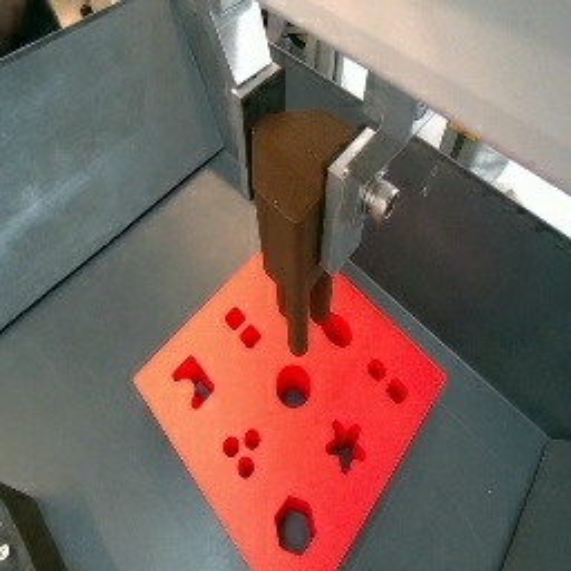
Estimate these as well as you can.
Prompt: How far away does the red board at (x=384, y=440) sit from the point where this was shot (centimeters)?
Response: 32.5 centimeters.

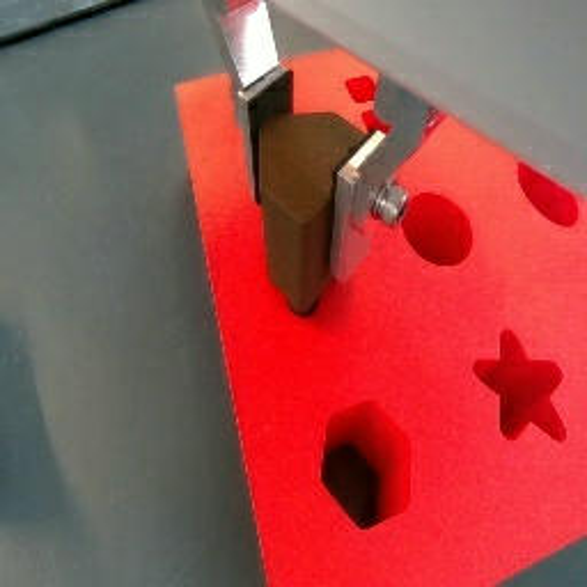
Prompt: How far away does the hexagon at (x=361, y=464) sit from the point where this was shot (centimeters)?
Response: 17.7 centimeters.

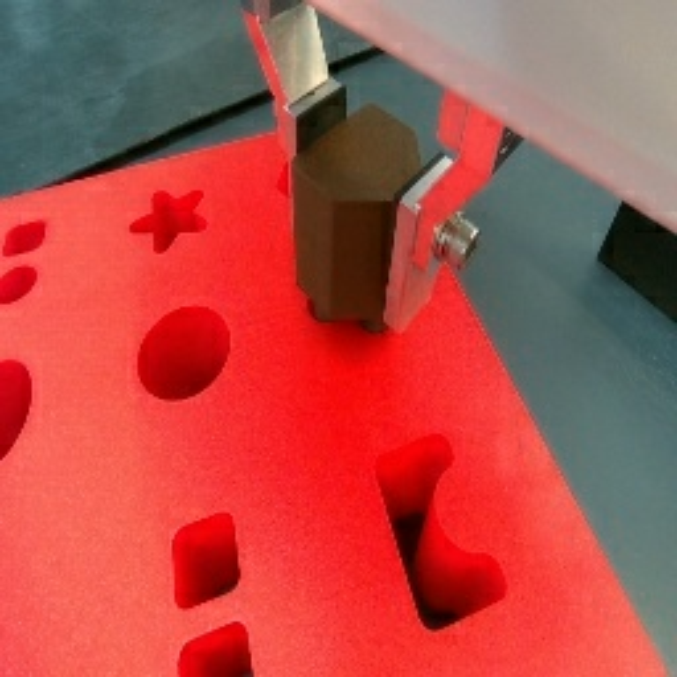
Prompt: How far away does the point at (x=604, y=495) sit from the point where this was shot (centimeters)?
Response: 17.6 centimeters.

